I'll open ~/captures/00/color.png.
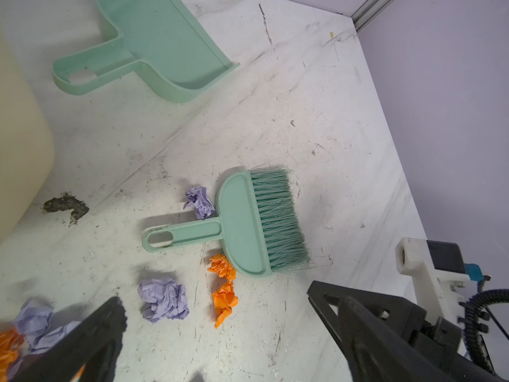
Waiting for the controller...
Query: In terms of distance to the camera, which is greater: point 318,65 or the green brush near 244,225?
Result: point 318,65
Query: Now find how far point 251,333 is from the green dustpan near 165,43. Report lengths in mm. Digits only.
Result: 334
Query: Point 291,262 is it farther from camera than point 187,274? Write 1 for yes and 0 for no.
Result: 1
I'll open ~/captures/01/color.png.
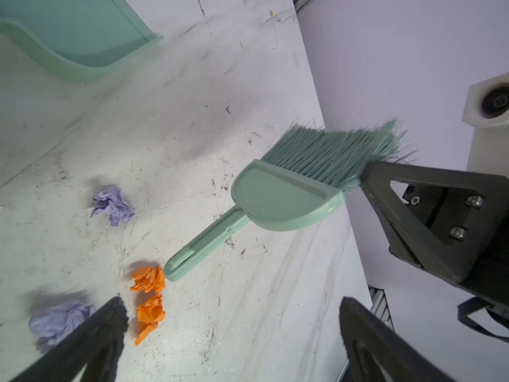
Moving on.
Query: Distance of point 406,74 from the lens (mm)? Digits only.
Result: 455
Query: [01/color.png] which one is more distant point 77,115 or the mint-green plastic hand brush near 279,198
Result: point 77,115
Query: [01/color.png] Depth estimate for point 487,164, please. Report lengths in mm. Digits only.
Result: 169
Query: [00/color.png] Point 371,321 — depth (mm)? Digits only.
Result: 81
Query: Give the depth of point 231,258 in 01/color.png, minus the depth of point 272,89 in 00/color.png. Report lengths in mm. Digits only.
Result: -49
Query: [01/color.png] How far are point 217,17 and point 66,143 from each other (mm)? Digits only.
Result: 275
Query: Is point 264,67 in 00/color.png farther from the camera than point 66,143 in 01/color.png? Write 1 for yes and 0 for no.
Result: 1
